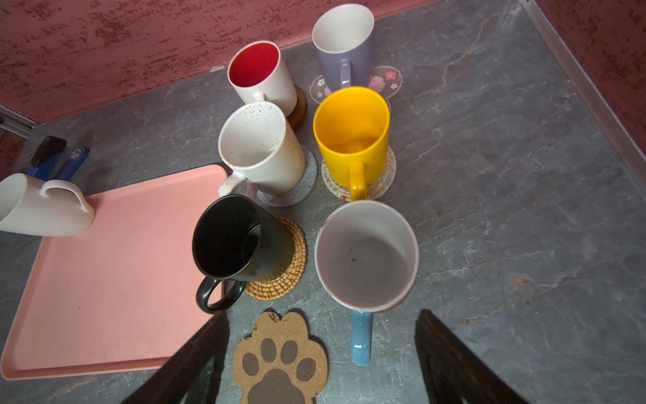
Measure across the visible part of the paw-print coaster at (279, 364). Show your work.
Actual size: about 11.7 cm
Opposite edges: (233, 357), (327, 357)
Size in the image = 327 - 233 = 94 px
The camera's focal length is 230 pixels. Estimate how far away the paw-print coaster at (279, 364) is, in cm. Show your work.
Distance from the camera = focal length * actual size / size in the image = 230 * 11.7 / 94 = 28.6 cm
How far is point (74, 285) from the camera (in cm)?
38.2
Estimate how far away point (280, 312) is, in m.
0.292
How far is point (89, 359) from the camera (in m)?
0.329
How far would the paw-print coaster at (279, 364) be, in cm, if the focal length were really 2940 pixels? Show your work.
Distance from the camera = focal length * actual size / size in the image = 2940 * 11.7 / 94 = 365.9 cm
